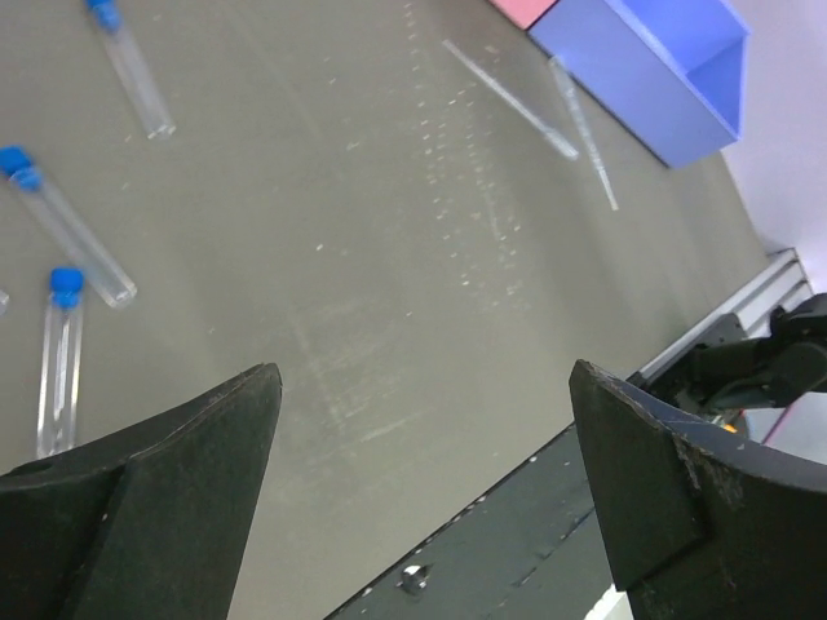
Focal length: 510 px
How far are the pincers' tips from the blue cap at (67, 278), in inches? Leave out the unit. 7.4
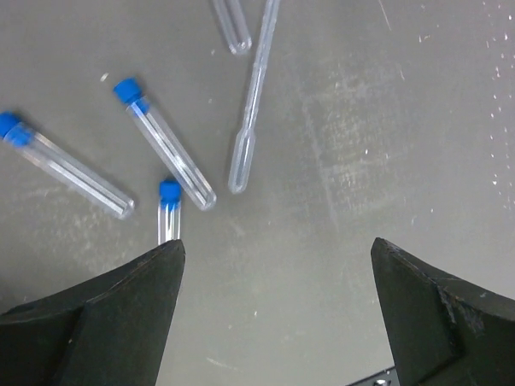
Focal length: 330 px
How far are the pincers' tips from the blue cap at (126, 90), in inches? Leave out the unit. 4.7
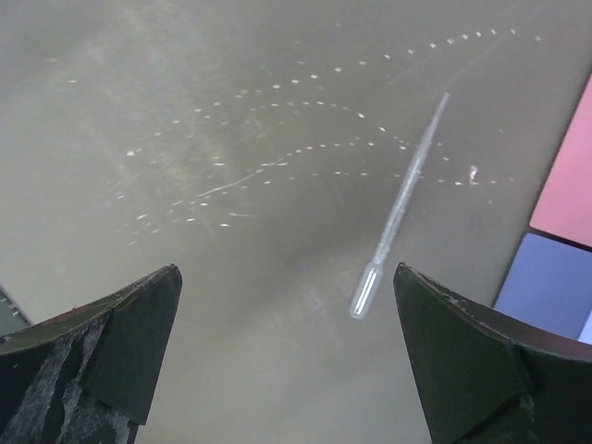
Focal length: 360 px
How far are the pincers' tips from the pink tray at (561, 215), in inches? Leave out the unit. 6.7
